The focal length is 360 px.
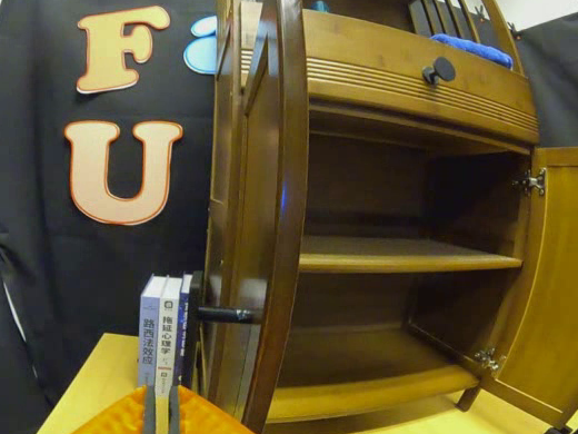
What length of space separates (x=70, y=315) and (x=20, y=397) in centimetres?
38.0

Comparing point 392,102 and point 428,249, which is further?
point 428,249

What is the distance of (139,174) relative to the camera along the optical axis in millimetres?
875

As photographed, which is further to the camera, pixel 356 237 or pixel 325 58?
pixel 356 237

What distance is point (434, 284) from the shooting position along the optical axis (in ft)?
2.882

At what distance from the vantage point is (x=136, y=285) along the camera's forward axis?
92.5cm

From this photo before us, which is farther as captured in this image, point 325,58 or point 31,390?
point 31,390

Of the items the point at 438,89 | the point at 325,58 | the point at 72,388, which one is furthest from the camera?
the point at 72,388

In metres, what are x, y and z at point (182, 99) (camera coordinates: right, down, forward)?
(-0.268, -0.362, 0.880)

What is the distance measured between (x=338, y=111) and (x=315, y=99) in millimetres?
37

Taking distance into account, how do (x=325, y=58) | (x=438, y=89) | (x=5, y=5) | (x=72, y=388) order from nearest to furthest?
1. (x=325, y=58)
2. (x=438, y=89)
3. (x=72, y=388)
4. (x=5, y=5)

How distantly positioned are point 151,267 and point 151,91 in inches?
22.00

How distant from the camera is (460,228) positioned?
0.800m

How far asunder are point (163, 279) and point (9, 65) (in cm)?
86.9

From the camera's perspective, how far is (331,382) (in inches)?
25.57

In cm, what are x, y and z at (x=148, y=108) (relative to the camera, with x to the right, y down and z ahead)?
(-36.1, -33.7, 86.0)

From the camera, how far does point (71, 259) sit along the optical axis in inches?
34.48

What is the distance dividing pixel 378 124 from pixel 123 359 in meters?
0.809

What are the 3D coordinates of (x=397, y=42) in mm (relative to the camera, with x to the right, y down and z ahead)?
(188, -286, 469)

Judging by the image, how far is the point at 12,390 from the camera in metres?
0.725

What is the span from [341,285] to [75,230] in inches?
29.51

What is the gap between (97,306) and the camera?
0.916 metres

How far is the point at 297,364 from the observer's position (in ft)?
2.356
